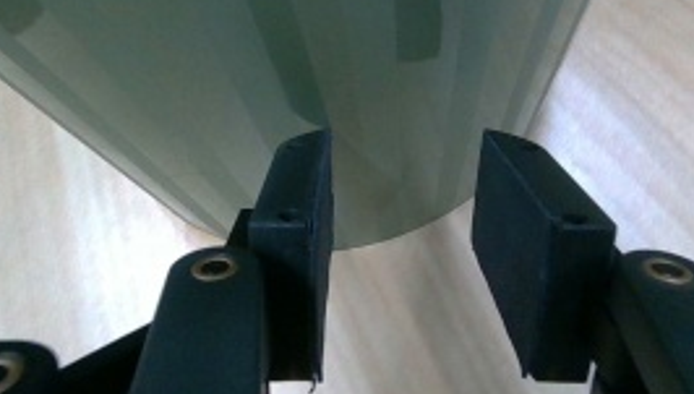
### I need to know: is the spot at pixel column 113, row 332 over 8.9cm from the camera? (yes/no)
Yes

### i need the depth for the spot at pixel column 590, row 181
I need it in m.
Its depth is about 0.172m.

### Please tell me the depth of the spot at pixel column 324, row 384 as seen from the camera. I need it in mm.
Close to 156mm.

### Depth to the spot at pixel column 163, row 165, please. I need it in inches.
That's 5.2in.

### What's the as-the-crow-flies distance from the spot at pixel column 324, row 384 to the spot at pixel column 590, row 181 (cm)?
About 9.9cm apart.

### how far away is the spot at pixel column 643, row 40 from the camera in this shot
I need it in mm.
Its depth is about 193mm.

